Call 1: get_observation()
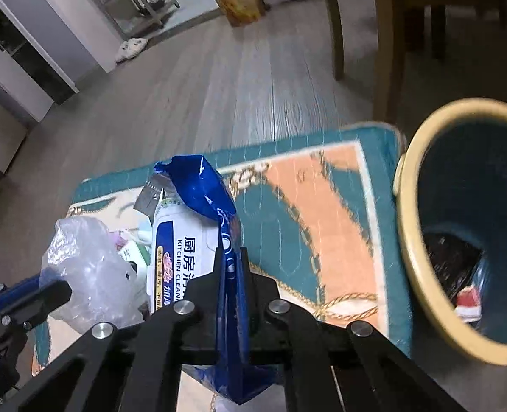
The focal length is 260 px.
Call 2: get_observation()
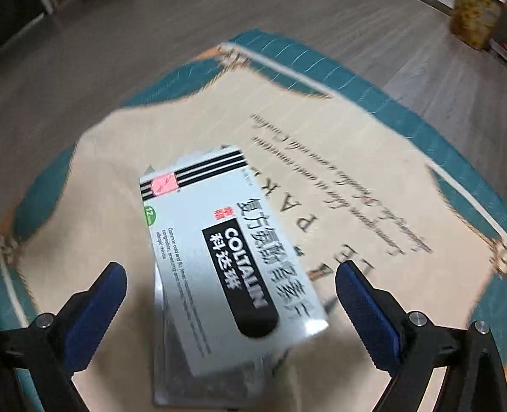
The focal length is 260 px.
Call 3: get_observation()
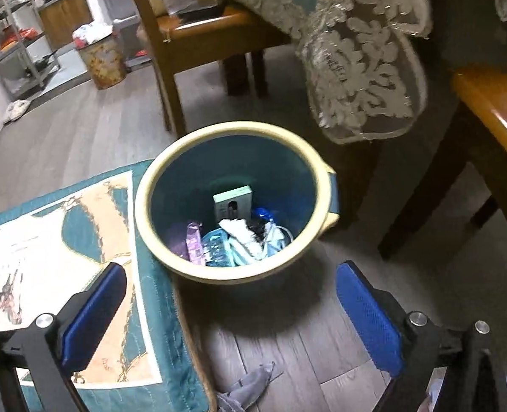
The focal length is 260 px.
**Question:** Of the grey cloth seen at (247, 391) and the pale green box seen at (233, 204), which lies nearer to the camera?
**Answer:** The grey cloth

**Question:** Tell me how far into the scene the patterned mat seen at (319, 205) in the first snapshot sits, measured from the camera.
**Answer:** Approx. 24.8 cm

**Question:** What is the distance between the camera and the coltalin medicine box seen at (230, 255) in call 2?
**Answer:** Approx. 12.7 cm

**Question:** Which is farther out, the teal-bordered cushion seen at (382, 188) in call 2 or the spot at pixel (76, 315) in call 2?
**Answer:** The teal-bordered cushion seen at (382, 188) in call 2

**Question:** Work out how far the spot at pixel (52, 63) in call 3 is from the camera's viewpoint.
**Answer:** Approx. 165.7 cm

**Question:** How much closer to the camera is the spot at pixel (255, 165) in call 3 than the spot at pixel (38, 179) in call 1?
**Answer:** 67.7 cm

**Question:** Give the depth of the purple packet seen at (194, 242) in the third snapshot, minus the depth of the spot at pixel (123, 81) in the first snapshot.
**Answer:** -80.5 cm

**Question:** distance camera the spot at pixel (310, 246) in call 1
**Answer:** Approx. 23.3 cm

